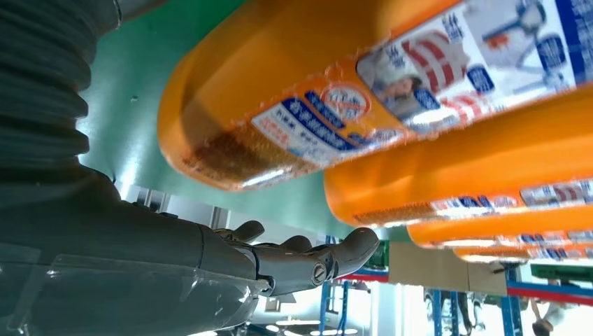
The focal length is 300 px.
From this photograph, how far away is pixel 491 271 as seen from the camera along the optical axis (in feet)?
2.332

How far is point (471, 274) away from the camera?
0.669 meters
